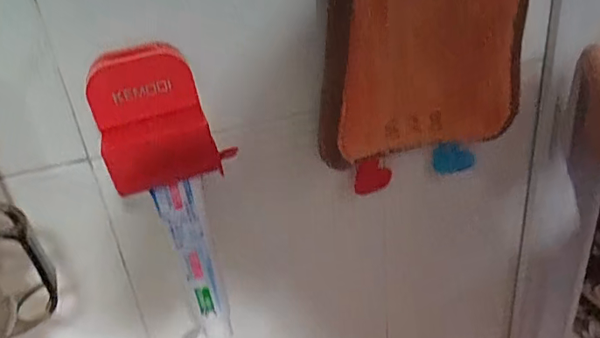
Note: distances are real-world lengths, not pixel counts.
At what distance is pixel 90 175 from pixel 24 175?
37 mm

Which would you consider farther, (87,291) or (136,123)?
(87,291)

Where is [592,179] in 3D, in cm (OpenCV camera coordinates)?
(25.8, 1.0, 44.8)

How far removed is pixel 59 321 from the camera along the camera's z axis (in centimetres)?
36.1

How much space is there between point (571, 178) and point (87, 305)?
0.406 meters

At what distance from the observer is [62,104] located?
0.299 metres

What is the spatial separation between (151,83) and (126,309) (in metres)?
0.186

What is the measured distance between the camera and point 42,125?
0.986ft

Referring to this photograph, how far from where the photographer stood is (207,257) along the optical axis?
1.029ft

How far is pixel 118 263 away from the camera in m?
0.355

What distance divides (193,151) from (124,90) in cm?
5.0

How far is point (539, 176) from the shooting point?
43.3 centimetres

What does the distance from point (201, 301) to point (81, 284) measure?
100mm

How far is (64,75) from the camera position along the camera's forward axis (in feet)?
0.952

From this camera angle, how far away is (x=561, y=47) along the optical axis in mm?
383

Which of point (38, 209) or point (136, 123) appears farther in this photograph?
point (38, 209)

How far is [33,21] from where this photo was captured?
272 millimetres

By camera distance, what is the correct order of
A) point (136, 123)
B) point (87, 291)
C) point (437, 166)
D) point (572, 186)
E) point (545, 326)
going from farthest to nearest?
point (545, 326)
point (572, 186)
point (437, 166)
point (87, 291)
point (136, 123)

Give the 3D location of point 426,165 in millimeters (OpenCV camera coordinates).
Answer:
(100, -3, 403)

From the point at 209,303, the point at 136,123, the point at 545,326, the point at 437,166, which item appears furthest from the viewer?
the point at 545,326

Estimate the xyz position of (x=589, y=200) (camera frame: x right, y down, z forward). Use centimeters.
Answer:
(26.2, 2.9, 46.1)

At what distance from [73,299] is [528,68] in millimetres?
379
